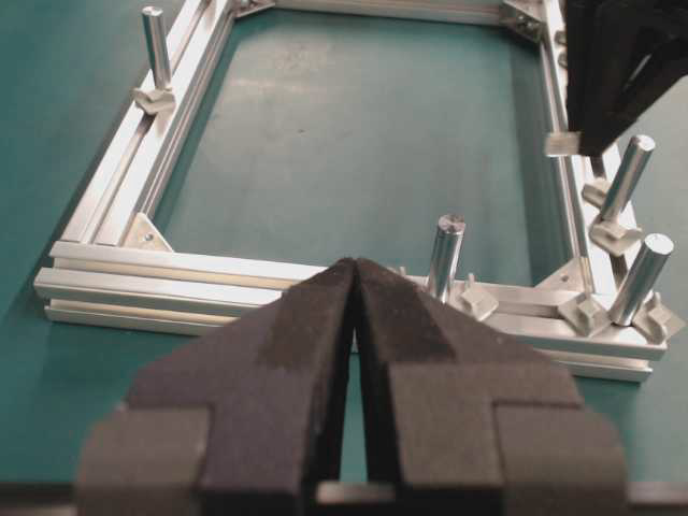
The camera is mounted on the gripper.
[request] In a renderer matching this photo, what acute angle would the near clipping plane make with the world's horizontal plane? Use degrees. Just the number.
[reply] 42
